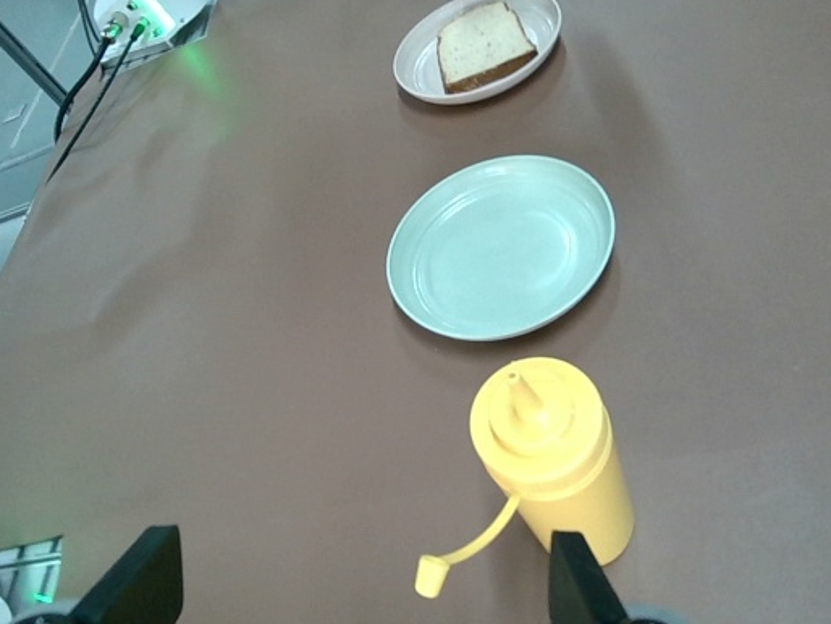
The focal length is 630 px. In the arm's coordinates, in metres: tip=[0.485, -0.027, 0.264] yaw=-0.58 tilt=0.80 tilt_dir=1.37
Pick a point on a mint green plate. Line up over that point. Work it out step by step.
Mint green plate: at (501, 246)
Where the gripper would land: (449, 593)
Gap right in the picture: about 0.000 m
Gap up in the picture: about 0.324 m
Picture right, in the arm's axes = (cos(yaw), sin(yaw)) = (cos(-0.58), sin(-0.58)) = (0.836, -0.548)
Picture up, in the arm's axes = (-sin(yaw), cos(yaw)) = (0.548, 0.836)
Move = gap right * picture right + gap up * picture up = 0.000 * (0.836, -0.548) + 0.324 * (0.548, 0.836) = (0.178, 0.271) m
New position = tip + move = (0.485, -0.027) + (0.178, 0.271) = (0.663, 0.244) m
Distance to move = sqrt(0.178^2 + 0.271^2) = 0.324 m
Lined up before moving (within 0.02 m)? 0.324 >= 0.02, so no
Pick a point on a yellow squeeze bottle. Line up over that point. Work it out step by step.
Yellow squeeze bottle: at (556, 461)
Where the gripper would land: (449, 593)
Gap right in the picture: about 0.037 m
Gap up in the picture: about 0.059 m
Picture right, in the arm's axes = (cos(yaw), sin(yaw)) = (cos(-0.58), sin(-0.58)) = (0.836, -0.548)
Picture up, in the arm's axes = (-sin(yaw), cos(yaw)) = (0.548, 0.836)
Move = gap right * picture right + gap up * picture up = 0.037 * (0.836, -0.548) + 0.059 * (0.548, 0.836) = (0.063, 0.029) m
New position = tip + move = (0.485, -0.027) + (0.063, 0.029) = (0.548, 0.002) m
Distance to move = sqrt(0.063^2 + 0.029^2) = 0.069 m
Lined up before moving (within 0.02 m)? 0.069 >= 0.02, so no
